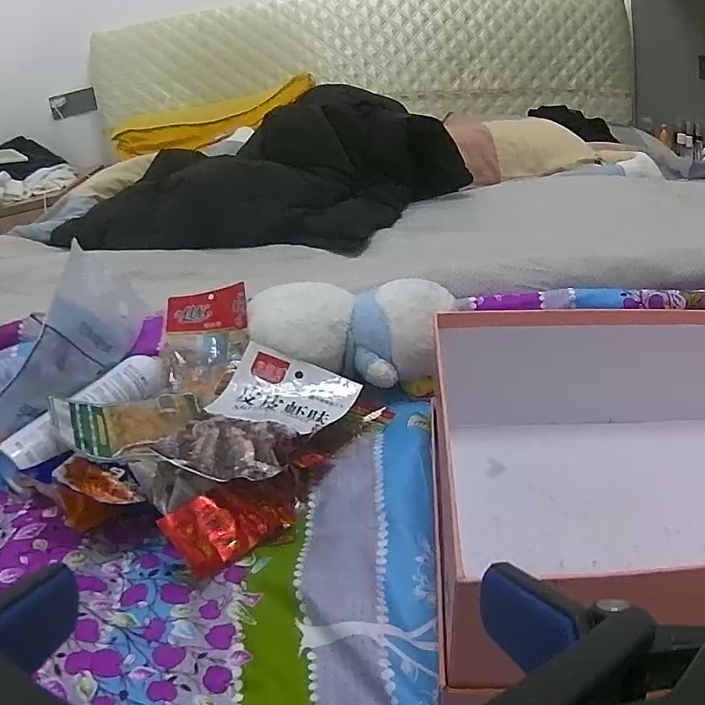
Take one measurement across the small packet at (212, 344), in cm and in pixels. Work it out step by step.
Real span ≈ 9.3 cm
Endpoints: (162, 347), (248, 342)
Span in the image = sqrt((248 - 162)^2 + (347 - 342)^2) = 86 px
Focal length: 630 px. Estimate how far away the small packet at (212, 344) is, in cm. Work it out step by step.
Distance = focal length * real span / span in the image = 630 * 9.3 / 86 = 68.1 cm
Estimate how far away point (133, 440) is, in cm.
53.3
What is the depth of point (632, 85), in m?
1.700
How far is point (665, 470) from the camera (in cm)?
46.9
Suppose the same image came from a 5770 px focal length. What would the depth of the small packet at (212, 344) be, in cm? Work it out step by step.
Distance = focal length * real span / span in the image = 5770 * 9.3 / 86 = 624.0 cm
